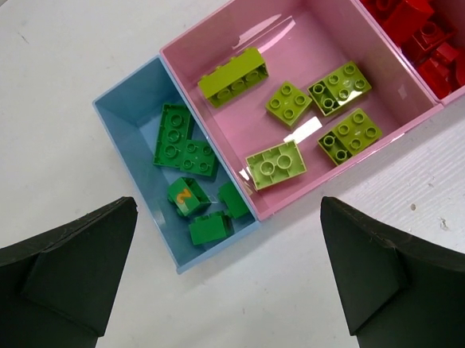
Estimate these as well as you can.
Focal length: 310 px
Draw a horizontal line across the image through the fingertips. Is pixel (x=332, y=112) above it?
Yes

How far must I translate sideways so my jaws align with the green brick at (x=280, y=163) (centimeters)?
Right 4 cm

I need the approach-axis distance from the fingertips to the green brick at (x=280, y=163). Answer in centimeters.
10 cm

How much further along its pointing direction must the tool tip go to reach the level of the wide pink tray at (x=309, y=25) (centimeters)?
22 cm

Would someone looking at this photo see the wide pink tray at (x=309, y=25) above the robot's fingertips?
Yes

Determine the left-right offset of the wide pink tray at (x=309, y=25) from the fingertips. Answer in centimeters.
Right 8 cm

